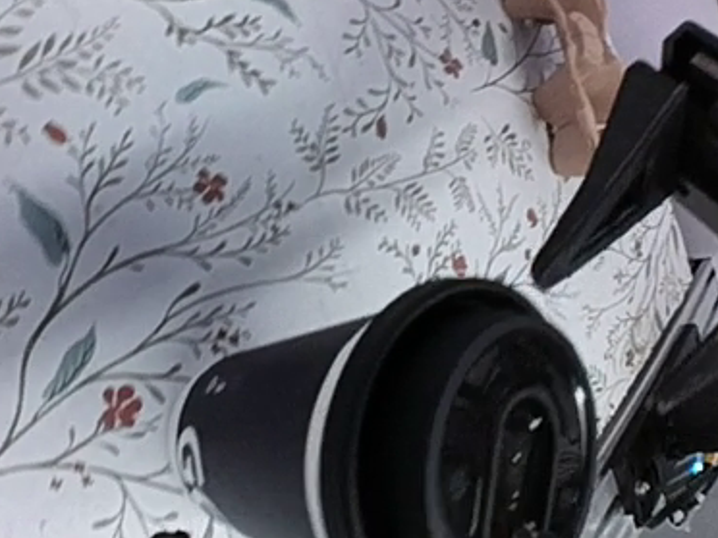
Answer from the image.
How much further from the lens than the spot at (674, 45) is the spot at (587, 72) (inches)? Digits only.

8.1

Of the spot at (72, 405) and the spot at (469, 145), is the latter farther from the camera?

Yes

For the spot at (655, 272) and the spot at (234, 371), whose distance to the camera is larger?

spot at (655, 272)

what is distance of the spot at (427, 481) to the camera
Report lengths in inches. Digits only.

4.9

What is the Euclidean distance between the spot at (587, 72) and the spot at (427, 481) (inches)? Digits only.

13.9

distance the spot at (674, 45) and the spot at (234, 371)
Report lengths in inches. Digits only.

7.0

